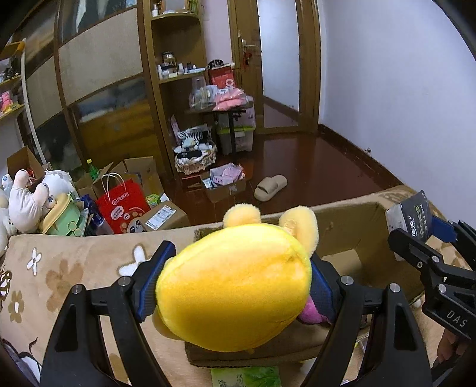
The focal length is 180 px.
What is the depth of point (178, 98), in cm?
111.7
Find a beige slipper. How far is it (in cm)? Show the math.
Location: (270, 186)
Edge pixels: (263, 179), (275, 193)
Apparent size = sqrt((275 - 263)^2 + (193 - 179)^2) = 18 px
Actual size ≈ 10.7 cm
Depth = focal length * actual size / apparent size = 180 * 10.7 / 18 = 107.0 cm
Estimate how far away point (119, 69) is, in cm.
71.8
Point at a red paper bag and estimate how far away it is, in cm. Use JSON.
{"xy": [123, 203], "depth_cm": 72.2}
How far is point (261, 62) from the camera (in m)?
1.33
